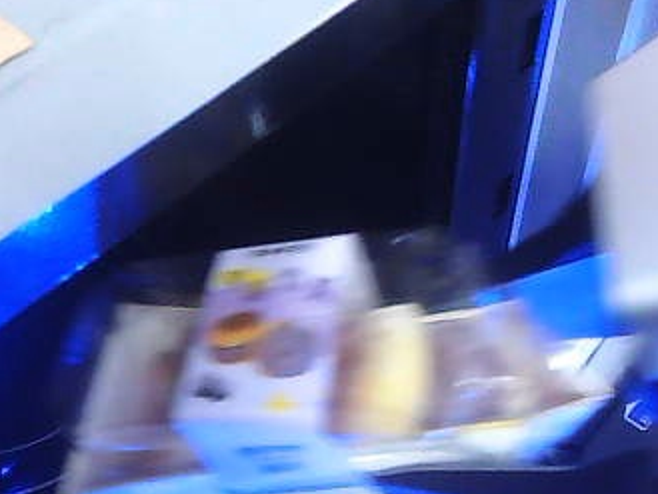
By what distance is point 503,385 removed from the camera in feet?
0.803

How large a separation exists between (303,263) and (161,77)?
7.5cm

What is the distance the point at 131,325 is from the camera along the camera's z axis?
0.927 ft

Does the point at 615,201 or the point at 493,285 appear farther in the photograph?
the point at 493,285

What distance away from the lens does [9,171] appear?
0.190m

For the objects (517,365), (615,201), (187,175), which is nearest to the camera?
(615,201)

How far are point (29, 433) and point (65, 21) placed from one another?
0.232m

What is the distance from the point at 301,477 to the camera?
24.6cm

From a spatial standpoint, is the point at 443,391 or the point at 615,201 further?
the point at 443,391

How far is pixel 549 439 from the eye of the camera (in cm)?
24.2

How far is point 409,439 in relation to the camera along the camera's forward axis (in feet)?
0.776

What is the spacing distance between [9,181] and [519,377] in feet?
0.461

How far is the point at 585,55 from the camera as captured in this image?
31.3 cm

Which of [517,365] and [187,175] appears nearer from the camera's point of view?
[187,175]

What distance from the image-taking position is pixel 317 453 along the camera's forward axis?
237 mm

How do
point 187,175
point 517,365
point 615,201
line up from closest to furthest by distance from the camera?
point 615,201 → point 187,175 → point 517,365

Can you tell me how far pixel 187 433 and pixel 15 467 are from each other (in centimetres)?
17.8

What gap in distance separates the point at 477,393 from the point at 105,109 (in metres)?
0.121

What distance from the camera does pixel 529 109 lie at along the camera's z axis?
1.125 ft

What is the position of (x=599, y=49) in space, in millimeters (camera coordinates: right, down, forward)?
(90, -66, 308)

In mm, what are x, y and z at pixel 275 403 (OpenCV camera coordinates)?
(-14, 41, 234)

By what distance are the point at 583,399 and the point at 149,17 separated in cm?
14.9

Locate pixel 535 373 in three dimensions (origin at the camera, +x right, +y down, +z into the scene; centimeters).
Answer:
(5.7, 3.5, 24.9)
